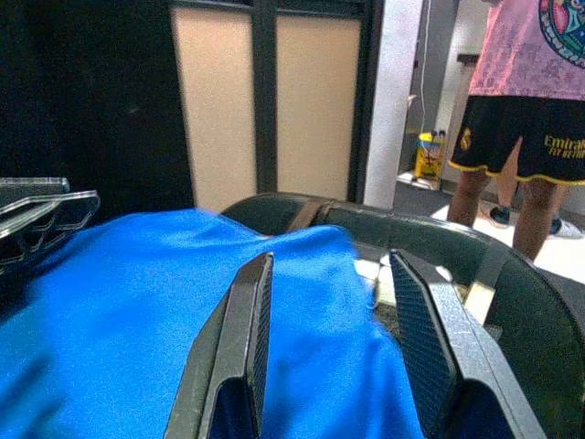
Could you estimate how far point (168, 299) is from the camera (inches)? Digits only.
6.4
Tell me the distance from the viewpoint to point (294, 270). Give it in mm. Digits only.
185
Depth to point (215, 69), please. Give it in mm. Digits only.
750
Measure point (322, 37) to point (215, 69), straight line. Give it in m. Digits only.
0.292
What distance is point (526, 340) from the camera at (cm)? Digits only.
29.8
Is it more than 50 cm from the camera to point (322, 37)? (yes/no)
Yes
